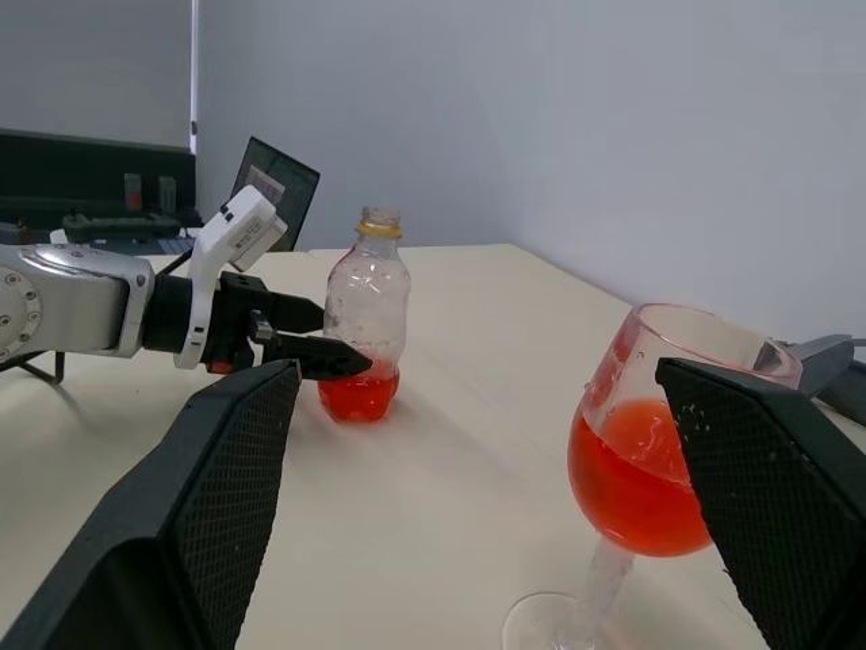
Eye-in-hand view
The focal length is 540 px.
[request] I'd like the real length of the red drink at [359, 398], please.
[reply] about 5.6 centimetres
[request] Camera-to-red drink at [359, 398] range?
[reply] about 38.5 centimetres
